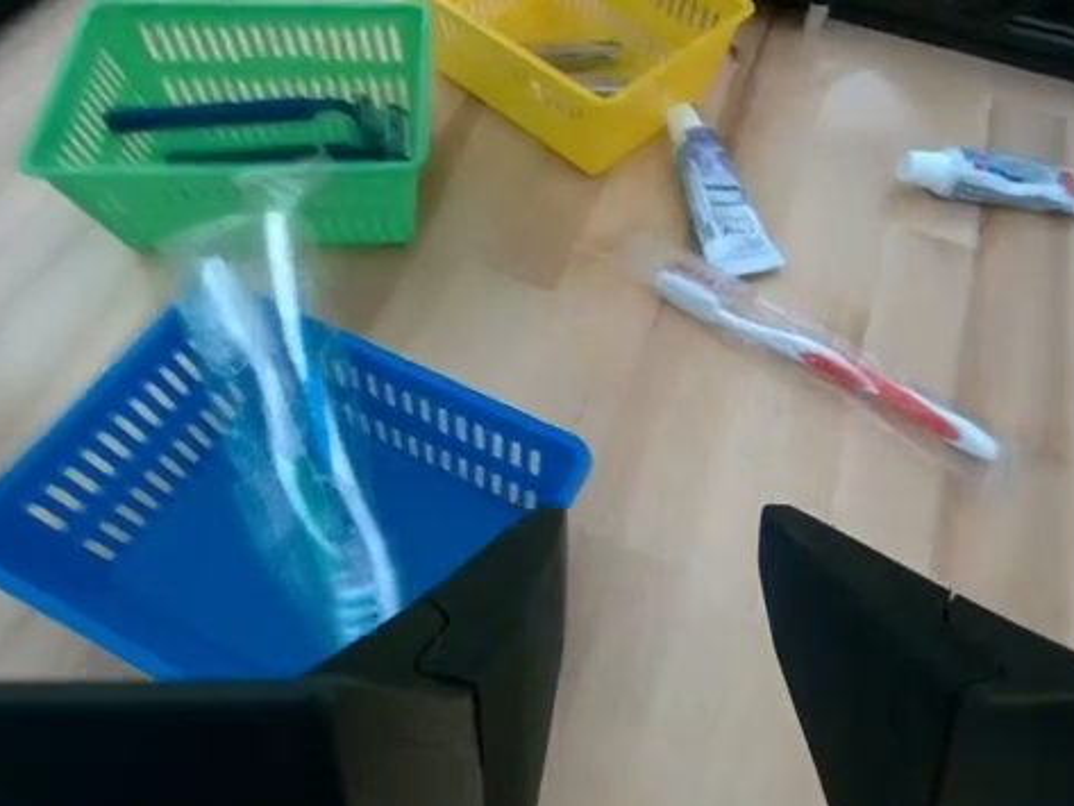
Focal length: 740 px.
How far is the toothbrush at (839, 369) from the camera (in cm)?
31.1
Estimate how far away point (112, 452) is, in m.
0.238
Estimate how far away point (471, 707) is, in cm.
5.9
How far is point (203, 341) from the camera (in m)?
0.240
